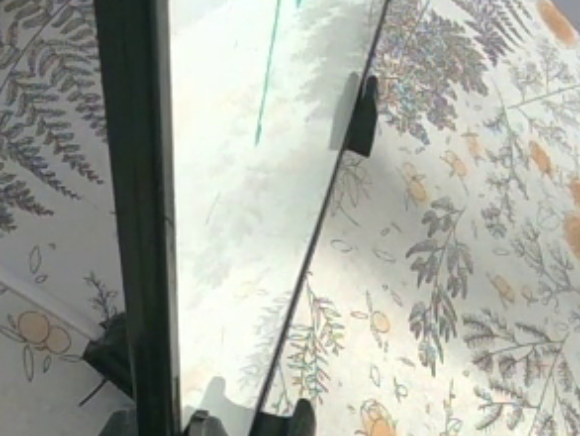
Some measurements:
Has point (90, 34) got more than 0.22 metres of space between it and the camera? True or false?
True.
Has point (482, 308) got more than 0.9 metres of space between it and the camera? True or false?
False.
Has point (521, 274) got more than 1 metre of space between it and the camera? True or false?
False.
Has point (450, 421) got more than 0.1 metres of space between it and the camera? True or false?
True.
